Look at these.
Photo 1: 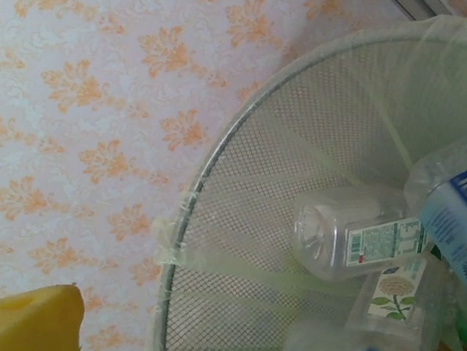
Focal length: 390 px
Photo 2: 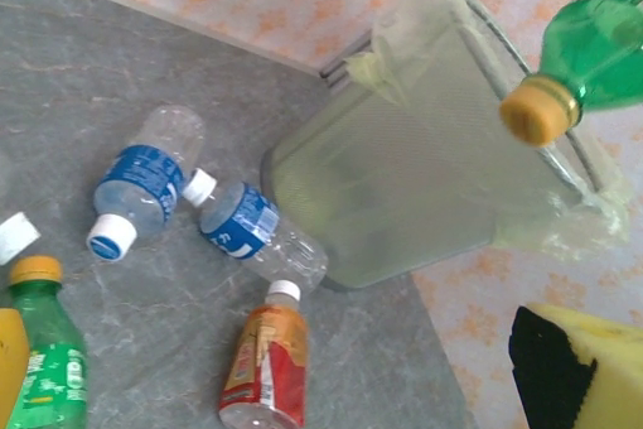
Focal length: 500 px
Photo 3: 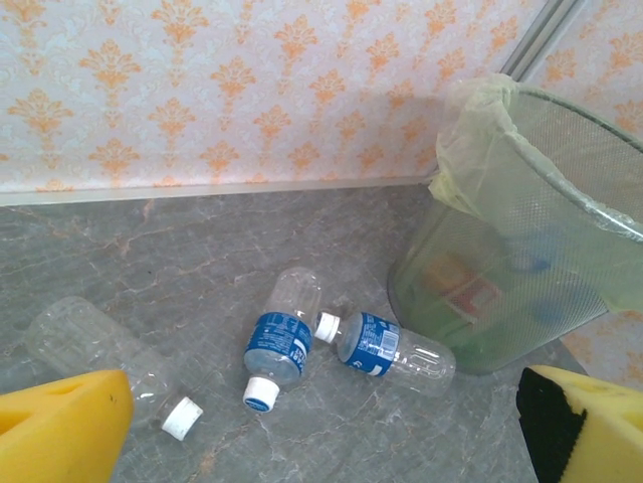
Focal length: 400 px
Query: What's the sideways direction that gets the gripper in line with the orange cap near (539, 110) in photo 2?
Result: Right.
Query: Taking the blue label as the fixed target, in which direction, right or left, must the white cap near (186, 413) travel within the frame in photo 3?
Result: Right.
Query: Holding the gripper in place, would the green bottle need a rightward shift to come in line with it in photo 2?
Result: Nope.
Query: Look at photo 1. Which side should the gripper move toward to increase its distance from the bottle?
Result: Left.
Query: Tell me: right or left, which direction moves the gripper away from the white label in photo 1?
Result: Left.
